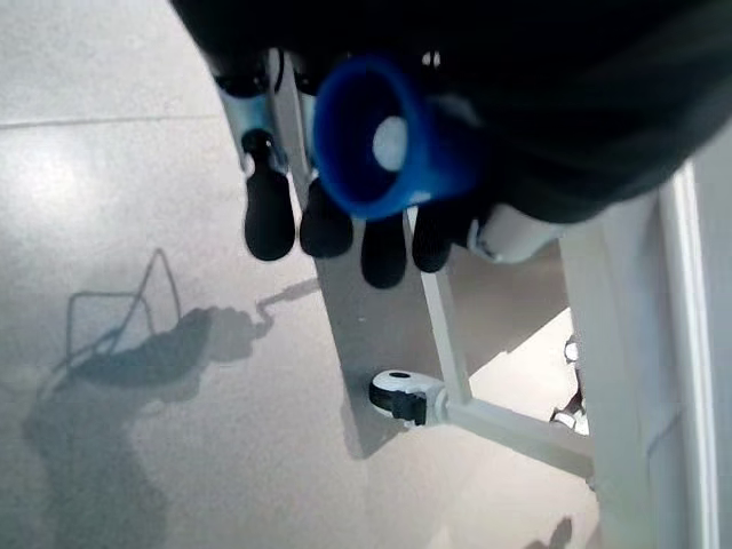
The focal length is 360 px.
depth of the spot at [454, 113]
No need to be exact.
Maybe 72 millimeters.
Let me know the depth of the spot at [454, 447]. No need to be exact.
I'd say 777 millimeters.
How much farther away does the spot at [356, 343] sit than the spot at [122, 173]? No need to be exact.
It's 183 millimeters deeper.
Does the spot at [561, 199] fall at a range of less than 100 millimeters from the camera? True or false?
true
